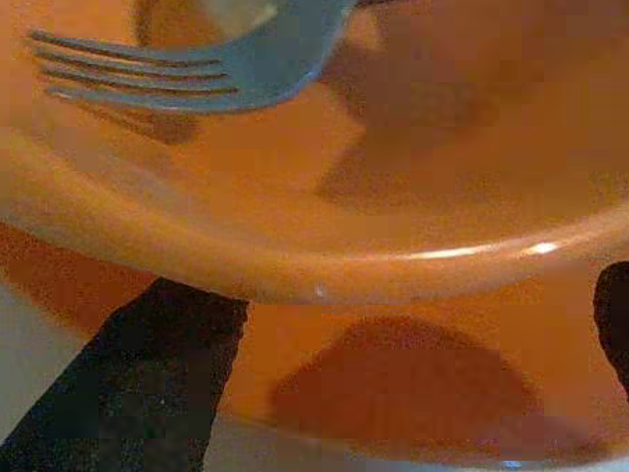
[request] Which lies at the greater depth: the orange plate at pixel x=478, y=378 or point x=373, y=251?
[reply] orange plate at pixel x=478, y=378
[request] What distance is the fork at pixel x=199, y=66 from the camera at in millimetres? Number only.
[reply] 107
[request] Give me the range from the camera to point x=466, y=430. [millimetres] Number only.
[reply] 101
